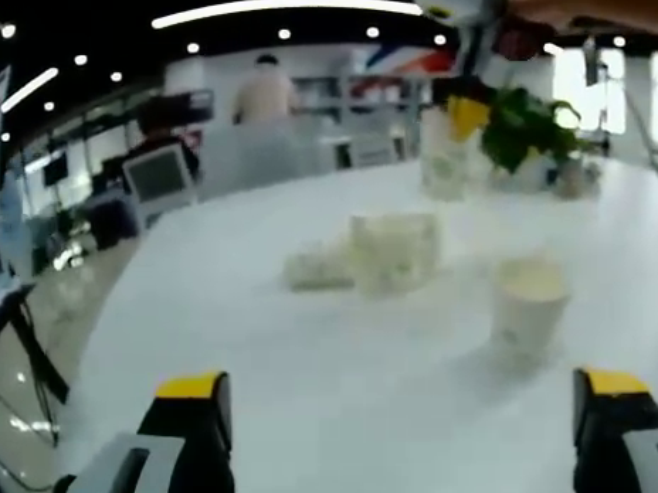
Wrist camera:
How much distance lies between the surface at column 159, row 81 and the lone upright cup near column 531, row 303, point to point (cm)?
567.3

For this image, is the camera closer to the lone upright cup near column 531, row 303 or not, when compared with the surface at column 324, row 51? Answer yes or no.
Yes

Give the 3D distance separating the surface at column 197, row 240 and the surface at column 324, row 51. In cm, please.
525.5

